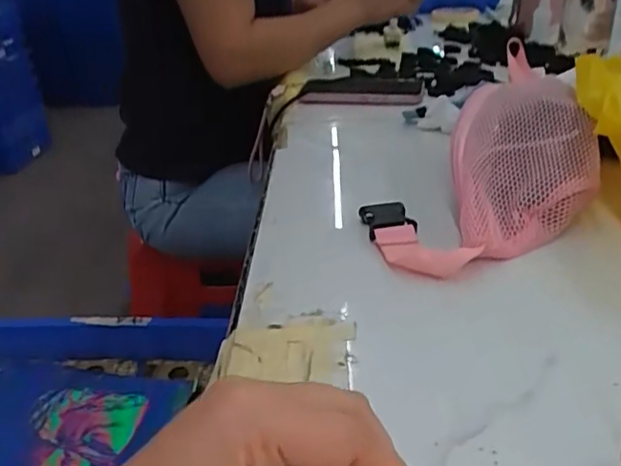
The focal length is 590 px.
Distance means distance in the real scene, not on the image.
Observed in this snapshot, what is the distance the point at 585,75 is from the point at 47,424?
26.52 inches

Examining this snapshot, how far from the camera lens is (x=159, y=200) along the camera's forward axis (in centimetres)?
94.5

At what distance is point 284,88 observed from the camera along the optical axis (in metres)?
0.822

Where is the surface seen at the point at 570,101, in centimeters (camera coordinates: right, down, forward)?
(21.9, -11.0, 49.9)

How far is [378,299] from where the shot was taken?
16.90 inches

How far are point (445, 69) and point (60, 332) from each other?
25.62 inches

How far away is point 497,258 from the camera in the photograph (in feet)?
1.373

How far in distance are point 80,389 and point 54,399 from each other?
31mm

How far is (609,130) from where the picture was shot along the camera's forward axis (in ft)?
1.520

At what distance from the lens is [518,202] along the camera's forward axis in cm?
45.0

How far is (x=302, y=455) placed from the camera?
18.5cm

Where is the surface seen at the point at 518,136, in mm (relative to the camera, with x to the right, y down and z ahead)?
(169, -79, 484)

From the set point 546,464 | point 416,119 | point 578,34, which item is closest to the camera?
point 546,464

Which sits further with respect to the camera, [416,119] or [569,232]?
[416,119]

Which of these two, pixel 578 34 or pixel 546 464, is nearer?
pixel 546 464

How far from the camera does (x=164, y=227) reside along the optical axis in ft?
3.133

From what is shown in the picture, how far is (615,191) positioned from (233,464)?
39.4cm

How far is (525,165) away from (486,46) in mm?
563

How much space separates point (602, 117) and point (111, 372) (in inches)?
24.34

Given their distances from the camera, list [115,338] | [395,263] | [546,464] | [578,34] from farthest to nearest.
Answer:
[578,34] > [115,338] > [395,263] > [546,464]

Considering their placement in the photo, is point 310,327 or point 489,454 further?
point 310,327

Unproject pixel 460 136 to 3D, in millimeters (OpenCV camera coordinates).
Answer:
(124, -80, 492)

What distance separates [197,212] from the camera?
91.6 cm
